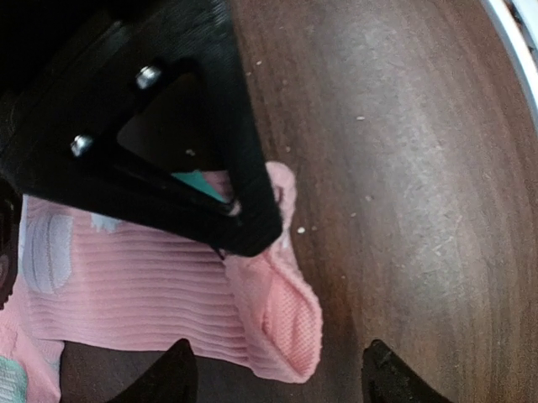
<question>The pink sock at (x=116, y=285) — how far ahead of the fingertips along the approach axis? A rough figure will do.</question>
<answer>About 3 centimetres</answer>
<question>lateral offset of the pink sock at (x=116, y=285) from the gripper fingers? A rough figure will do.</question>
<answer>8 centimetres to the left</answer>
